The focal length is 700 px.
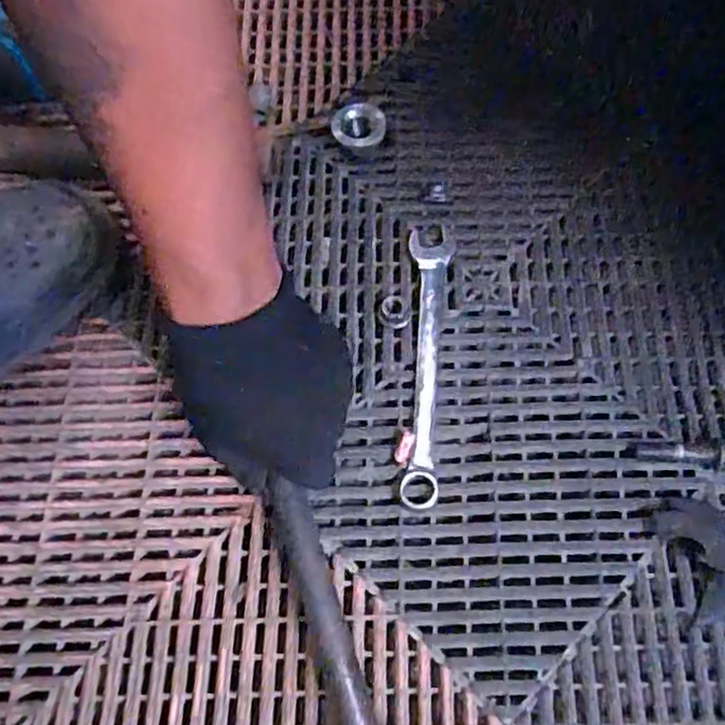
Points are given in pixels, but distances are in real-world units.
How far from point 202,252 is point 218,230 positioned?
11mm

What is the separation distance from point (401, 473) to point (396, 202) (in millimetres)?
208

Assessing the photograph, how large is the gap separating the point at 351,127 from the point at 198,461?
0.891 feet

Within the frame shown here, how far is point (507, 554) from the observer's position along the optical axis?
1.421ft

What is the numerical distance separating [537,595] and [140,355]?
1.019ft

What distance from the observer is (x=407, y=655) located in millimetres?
417

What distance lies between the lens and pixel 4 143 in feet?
1.834

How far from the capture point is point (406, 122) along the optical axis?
1.844 ft

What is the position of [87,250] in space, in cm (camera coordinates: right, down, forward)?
(-18.0, -7.5, 48.4)

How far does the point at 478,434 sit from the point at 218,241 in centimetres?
23.9

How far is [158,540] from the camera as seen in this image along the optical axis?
458mm

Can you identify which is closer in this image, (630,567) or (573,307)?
(630,567)

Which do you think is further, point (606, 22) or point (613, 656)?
point (606, 22)

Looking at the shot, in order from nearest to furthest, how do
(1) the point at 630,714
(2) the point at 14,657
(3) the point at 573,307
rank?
(1) the point at 630,714, (2) the point at 14,657, (3) the point at 573,307

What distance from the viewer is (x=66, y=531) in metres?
0.466

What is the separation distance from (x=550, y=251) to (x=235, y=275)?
0.289m

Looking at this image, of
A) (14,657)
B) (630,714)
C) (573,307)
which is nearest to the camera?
(630,714)

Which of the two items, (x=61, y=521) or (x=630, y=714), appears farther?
(x=61, y=521)

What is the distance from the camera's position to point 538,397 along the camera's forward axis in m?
0.464

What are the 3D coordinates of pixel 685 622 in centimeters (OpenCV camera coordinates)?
(19.5, 15.6, 40.7)

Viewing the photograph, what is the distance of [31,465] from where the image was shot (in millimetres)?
487

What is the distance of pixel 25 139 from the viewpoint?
0.557 metres

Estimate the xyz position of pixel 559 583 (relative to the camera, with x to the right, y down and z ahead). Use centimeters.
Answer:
(12.2, 13.6, 42.3)
